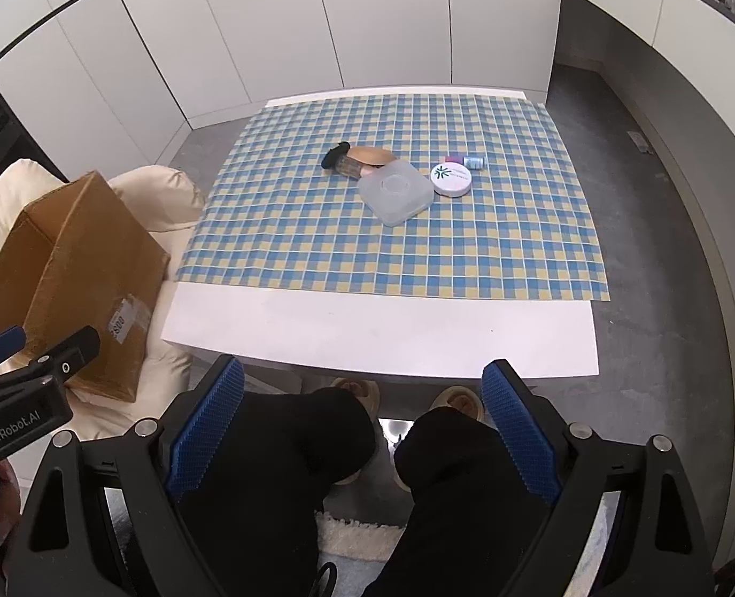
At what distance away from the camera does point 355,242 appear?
15.80 inches

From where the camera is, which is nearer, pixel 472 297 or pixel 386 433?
pixel 472 297

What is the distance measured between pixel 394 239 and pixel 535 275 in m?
0.176

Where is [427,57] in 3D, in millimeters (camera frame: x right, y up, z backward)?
(245, 945, -1031)

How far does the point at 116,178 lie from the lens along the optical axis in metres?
0.463

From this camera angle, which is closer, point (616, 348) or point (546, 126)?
point (546, 126)

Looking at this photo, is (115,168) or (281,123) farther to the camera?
(115,168)

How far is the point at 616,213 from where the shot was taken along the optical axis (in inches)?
33.66

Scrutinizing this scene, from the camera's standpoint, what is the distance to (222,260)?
1.384 feet

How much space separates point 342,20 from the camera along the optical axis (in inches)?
35.65

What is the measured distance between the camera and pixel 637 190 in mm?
878

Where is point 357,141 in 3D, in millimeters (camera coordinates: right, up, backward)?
(-15, 252, -487)

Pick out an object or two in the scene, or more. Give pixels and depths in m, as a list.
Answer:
- white table [381, 334]: 0.348 m
- translucent square plastic box [395, 193]: 0.396 m
- cream armchair [151, 190]: 0.460 m
- blue-yellow checked cloth [413, 254]: 0.383 m

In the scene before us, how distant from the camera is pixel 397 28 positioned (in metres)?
0.925

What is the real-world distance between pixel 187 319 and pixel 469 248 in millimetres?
369

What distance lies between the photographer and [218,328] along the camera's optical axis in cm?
37.8

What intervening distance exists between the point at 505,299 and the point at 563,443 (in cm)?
29.4

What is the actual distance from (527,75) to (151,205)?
1.400 metres
